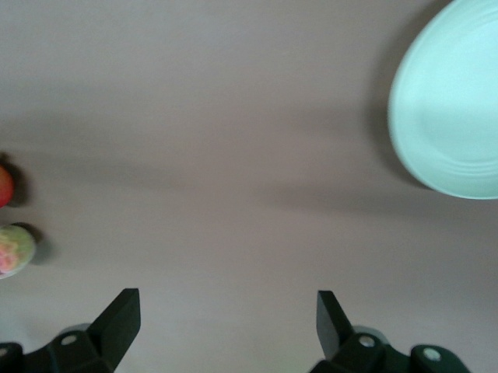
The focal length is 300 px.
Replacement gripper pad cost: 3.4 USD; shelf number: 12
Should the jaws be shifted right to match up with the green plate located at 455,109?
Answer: Yes.
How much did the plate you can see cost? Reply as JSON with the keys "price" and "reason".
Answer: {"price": null, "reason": "I can't tell the price of the plate from a photo"}
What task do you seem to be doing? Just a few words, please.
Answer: Possibly tabletop pick-and-place; unclear from one photo
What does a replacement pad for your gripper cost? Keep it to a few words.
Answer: 3.4 USD
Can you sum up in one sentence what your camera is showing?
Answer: My two black gripper fingers are over a pale, mostly empty surface, with some round items partly in view at the edges.
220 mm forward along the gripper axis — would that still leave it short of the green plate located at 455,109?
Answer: No.
